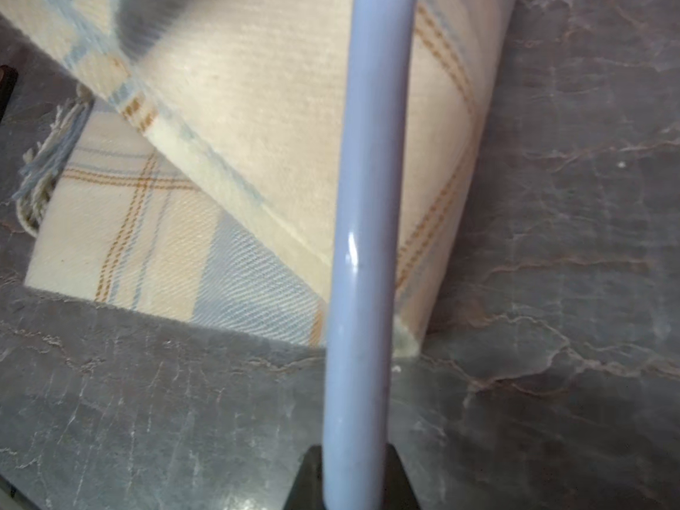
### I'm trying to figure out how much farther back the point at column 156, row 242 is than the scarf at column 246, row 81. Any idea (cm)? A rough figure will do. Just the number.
13

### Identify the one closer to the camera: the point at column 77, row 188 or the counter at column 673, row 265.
counter at column 673, row 265

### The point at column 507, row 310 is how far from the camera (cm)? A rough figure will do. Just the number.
16

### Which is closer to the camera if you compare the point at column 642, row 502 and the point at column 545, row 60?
point at column 642, row 502

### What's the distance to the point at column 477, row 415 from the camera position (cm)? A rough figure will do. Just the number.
15

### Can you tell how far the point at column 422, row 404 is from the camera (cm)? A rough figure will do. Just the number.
16

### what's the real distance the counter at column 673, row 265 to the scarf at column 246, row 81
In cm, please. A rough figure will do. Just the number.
17

